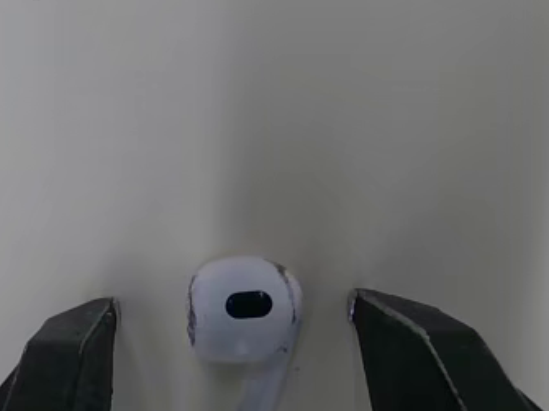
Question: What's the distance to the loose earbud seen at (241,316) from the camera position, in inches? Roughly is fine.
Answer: 4 in from the camera.

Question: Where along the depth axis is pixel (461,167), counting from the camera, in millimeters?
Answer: Depth: 102 mm.

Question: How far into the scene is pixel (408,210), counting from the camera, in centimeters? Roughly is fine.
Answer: Roughly 10 cm from the viewpoint.

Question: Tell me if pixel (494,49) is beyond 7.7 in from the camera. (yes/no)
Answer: No

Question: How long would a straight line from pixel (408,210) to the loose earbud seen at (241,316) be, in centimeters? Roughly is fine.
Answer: Estimated: 3 cm.

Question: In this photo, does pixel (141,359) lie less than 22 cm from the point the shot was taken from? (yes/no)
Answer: Yes

